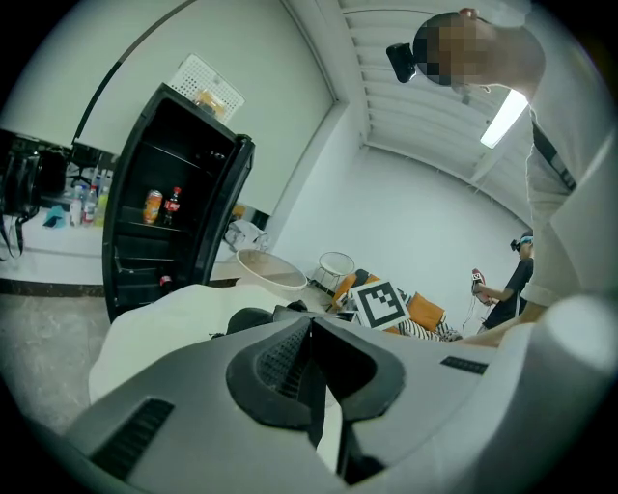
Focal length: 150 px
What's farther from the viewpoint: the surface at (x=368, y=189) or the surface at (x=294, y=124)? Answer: surface at (x=368, y=189)
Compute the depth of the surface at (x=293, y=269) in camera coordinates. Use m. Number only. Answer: 1.38
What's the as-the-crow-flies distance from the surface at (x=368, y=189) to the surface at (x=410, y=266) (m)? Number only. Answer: 1.41
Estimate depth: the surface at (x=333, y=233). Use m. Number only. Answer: 2.42
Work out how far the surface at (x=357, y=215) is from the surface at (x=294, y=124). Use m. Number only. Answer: 1.59
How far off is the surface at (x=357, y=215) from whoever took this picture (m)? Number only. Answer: 2.30
